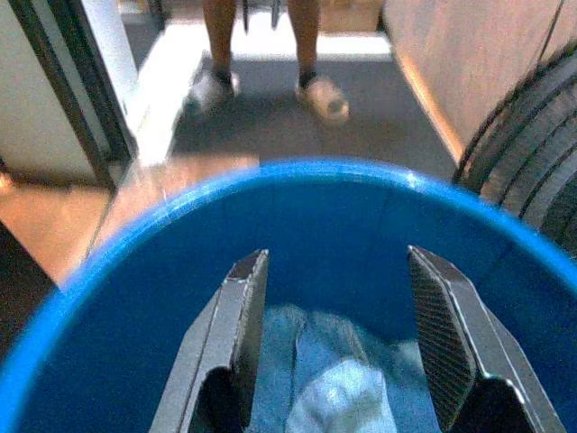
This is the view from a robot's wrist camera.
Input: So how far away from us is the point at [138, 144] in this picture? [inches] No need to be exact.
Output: Roughly 43 in from the viewpoint.
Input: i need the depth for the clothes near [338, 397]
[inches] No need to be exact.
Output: Somewhere near 10 in.
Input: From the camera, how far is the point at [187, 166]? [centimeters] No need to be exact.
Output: Its depth is about 104 cm.
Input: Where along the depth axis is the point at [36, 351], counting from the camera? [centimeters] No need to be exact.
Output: 15 cm.
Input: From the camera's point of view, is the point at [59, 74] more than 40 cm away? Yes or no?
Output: Yes.
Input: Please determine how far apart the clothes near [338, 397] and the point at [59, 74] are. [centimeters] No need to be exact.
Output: I get 84 cm.
